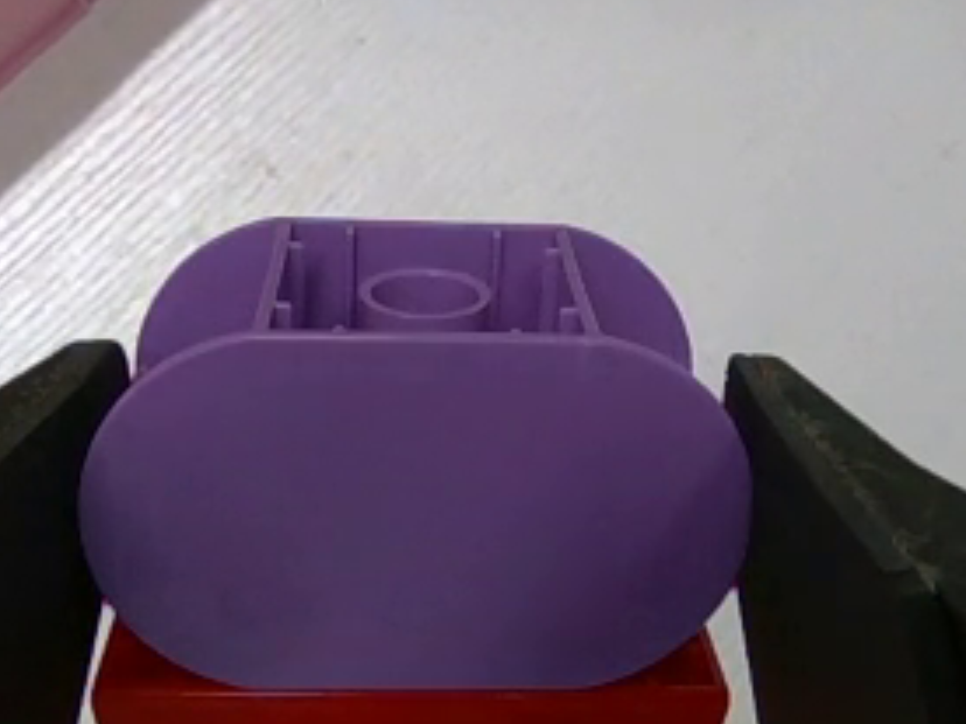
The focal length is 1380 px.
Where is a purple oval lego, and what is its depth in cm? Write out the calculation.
Location: (316, 512)
Opposite edges: (82, 510), (747, 510)
Size in pixels = 747 - 82 = 665 px
True size ≈ 6.1 cm
Depth = focal length × true size / size in pixels = 1380 × 6.1 / 665 = 12.7 cm
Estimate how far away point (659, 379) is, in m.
0.124
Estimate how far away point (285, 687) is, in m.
0.133
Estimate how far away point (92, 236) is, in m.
0.336
